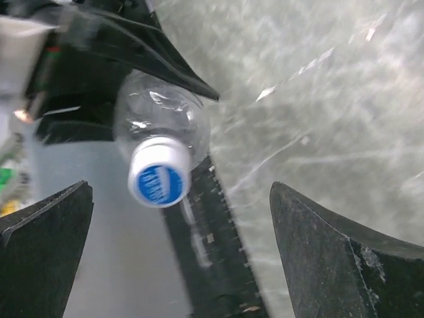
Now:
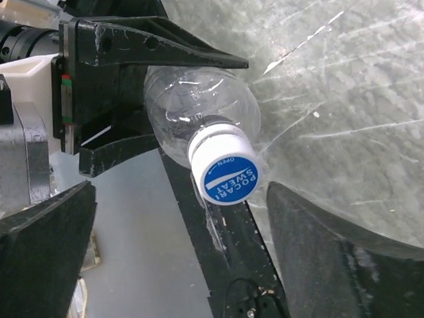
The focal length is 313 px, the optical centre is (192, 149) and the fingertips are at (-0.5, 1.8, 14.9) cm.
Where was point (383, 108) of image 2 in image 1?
[364, 139]
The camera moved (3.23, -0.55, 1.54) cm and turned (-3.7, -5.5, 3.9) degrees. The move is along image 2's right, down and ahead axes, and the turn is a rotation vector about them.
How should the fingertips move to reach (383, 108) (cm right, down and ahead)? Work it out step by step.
In image 1: (364, 139)
Lens distortion: small
With the camera's turn undone = (364, 139) rotated by (3.7, 5.5, -3.9) degrees = (405, 104)
Disparity in x = 405 - 383 = 22 px
Pixels from centre = 405 - 192 = 213 px
Depth = (focal length × move right - pixels from centre × move ahead) / disparity = (313 × 3.23 - 213 × 1.54) / 22 = (1010.99 - 328.02) / 22 = 682.97 / 22 = 31.0 cm
Right of the camera ≈ 19.2 cm
Down from the camera ≈ -4.1 cm
From the fingertips = (right, down, depth) - fingertips = (19.2, -4.1, 31.0) - (-0.5, 1.8, 14.9) = (19.7, -5.9, 16.1) cm
Is that point where the fingertips would close? no
